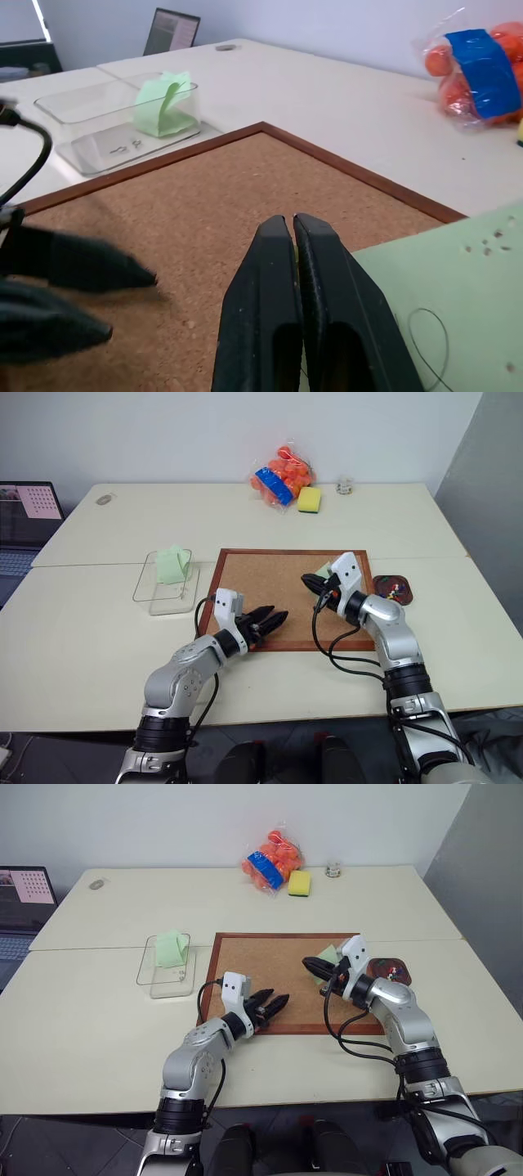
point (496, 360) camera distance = 0.069 m
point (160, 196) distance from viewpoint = 0.258 m
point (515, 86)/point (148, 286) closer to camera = point (148, 286)
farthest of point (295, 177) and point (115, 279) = point (295, 177)
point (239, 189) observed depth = 0.264 m
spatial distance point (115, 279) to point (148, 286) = 0.017 m
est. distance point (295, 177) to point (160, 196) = 0.113 m
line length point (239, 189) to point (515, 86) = 0.333 m
